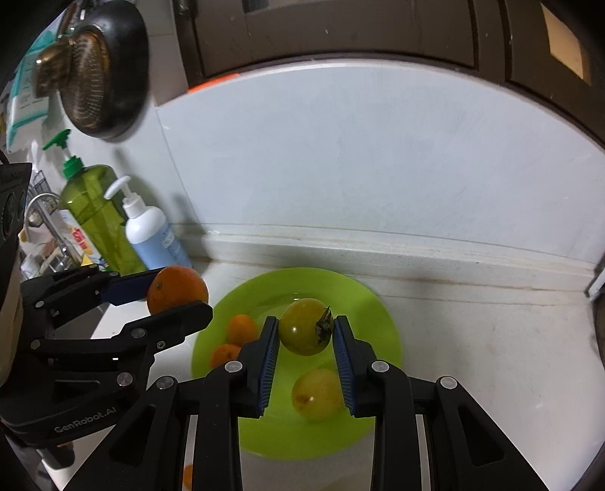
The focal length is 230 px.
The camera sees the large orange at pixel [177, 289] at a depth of 119 mm.
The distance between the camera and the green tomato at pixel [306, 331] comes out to 106 mm.
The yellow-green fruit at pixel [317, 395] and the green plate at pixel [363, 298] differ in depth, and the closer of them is the yellow-green fruit.
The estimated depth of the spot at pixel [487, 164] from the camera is 165 mm.
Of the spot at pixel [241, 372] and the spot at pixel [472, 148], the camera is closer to the spot at pixel [241, 372].
